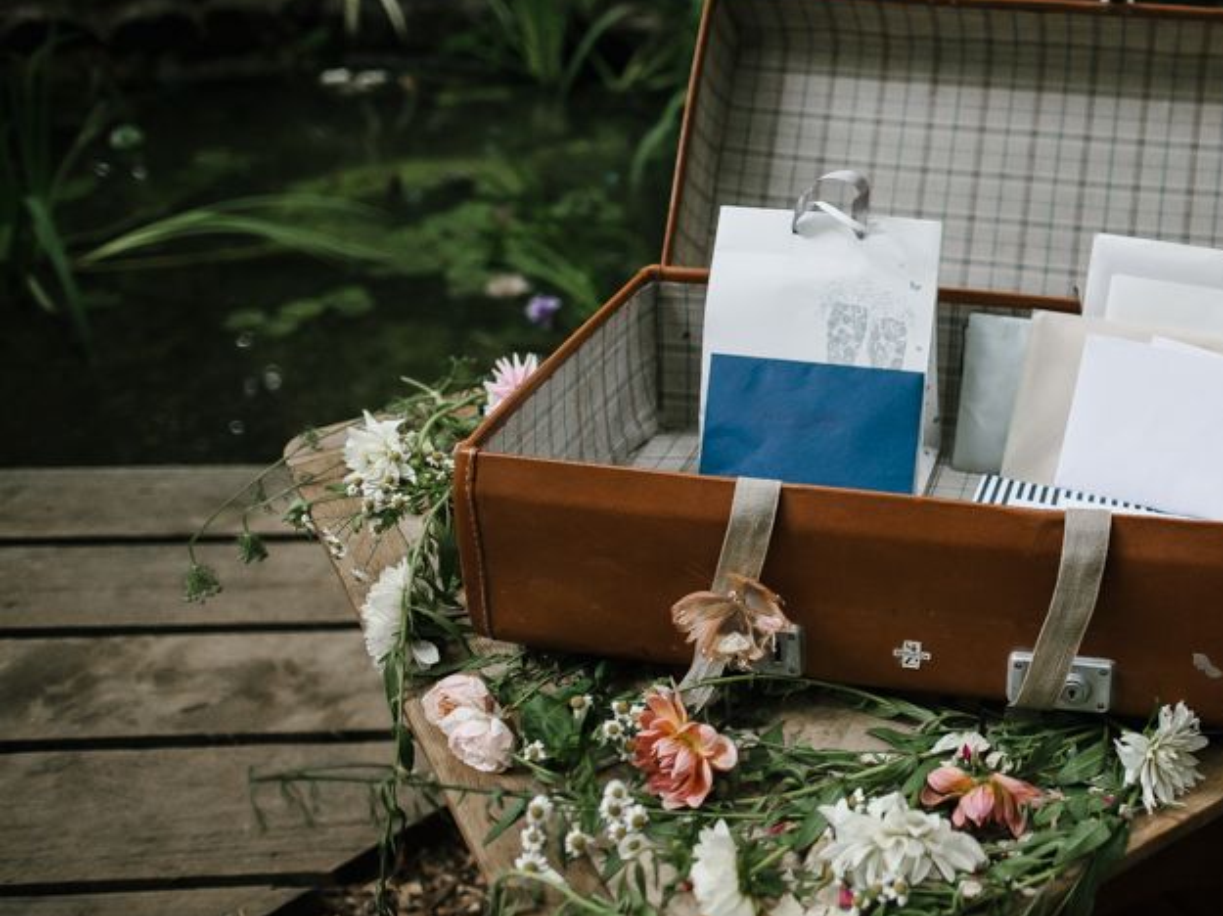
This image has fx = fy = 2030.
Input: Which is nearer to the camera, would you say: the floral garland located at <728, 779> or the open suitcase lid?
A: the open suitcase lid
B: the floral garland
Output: B: the floral garland
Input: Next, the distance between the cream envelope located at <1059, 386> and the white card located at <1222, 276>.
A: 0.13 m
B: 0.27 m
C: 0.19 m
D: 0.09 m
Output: A: 0.13 m
